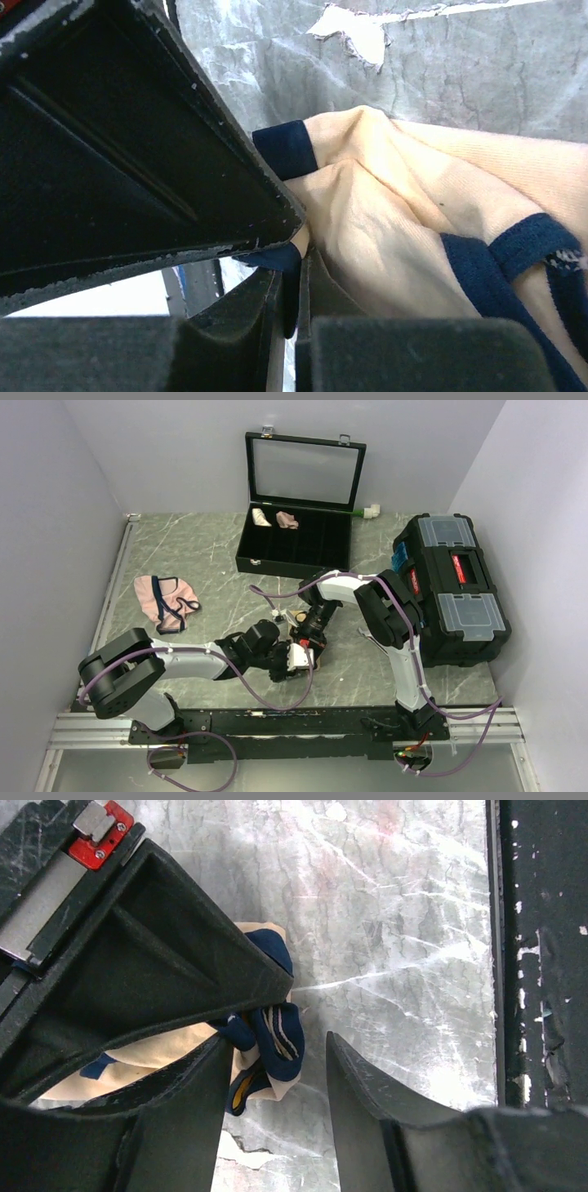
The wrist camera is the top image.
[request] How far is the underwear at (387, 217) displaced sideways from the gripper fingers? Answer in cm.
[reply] 2.8 to the right
